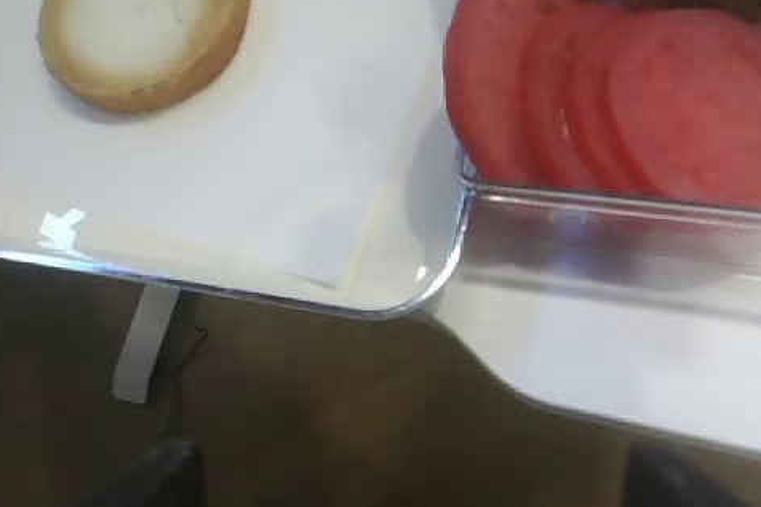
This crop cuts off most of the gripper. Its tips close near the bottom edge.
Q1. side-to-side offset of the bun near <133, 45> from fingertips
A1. 11.9 centimeters left

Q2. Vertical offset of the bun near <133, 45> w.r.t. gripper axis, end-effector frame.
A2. 6.2 centimeters up

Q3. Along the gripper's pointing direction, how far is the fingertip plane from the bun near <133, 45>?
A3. around 25.5 centimeters

